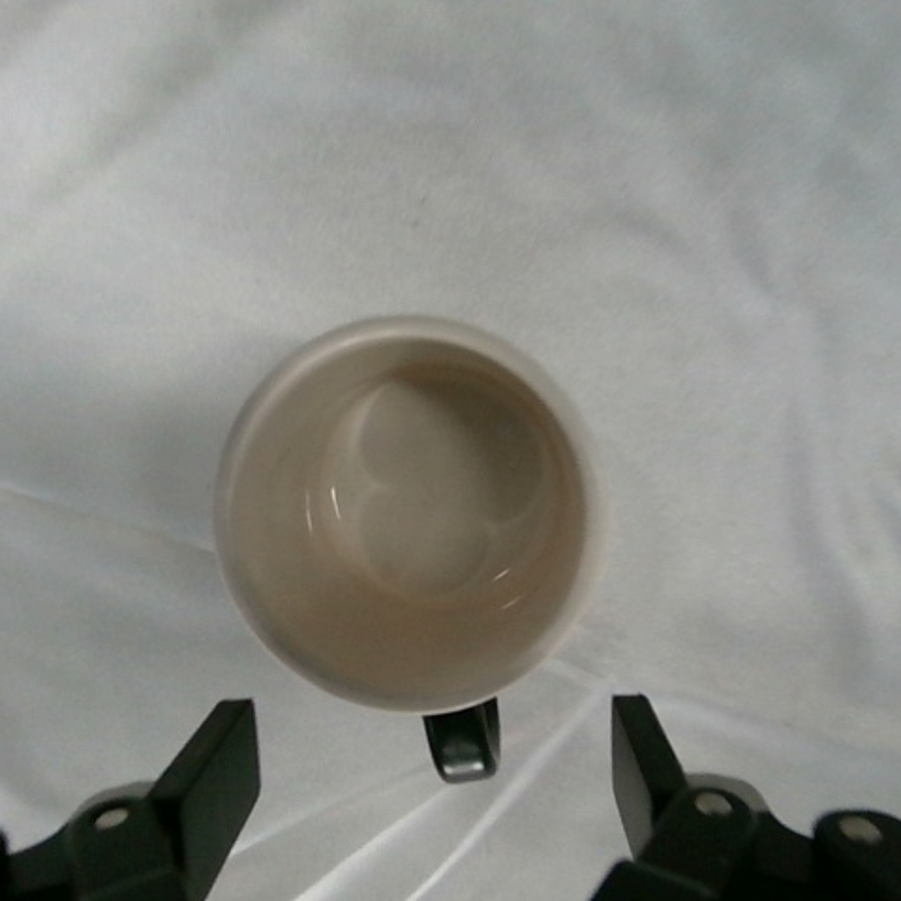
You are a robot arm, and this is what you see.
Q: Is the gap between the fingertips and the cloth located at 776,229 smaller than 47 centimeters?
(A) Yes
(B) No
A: A
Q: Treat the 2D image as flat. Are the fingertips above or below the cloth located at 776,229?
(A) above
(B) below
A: B
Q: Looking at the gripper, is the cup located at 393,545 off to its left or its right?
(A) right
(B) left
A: B
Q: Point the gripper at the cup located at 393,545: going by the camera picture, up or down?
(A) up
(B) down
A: A
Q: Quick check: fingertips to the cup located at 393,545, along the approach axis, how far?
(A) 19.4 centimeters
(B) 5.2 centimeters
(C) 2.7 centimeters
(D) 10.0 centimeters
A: D
